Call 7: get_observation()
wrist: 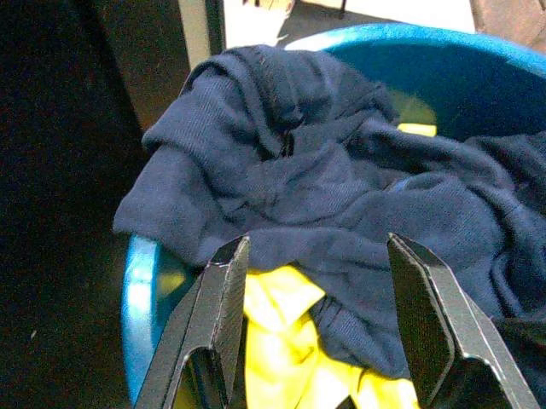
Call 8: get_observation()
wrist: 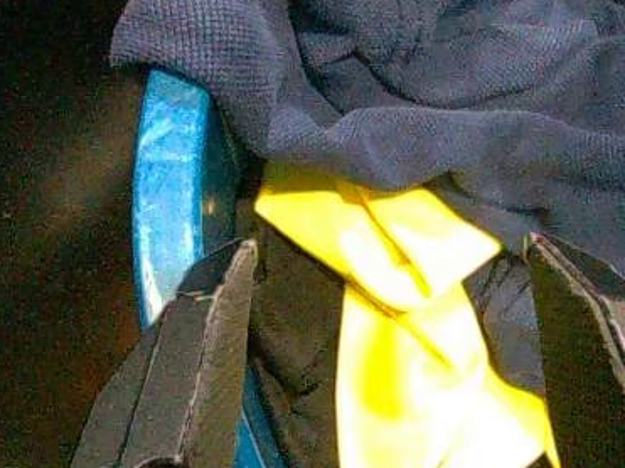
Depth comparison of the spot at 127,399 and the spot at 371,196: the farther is the spot at 371,196.
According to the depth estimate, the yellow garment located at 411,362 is 17.9 cm from the camera.
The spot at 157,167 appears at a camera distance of 12.1 cm.
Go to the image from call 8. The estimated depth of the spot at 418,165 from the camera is 16.6 cm.
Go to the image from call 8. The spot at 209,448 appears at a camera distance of 7.8 cm.
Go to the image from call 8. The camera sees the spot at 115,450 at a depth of 7.0 cm.
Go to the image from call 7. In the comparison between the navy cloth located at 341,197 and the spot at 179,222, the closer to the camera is the spot at 179,222.
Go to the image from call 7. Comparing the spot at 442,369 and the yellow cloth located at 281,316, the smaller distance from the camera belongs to the spot at 442,369.
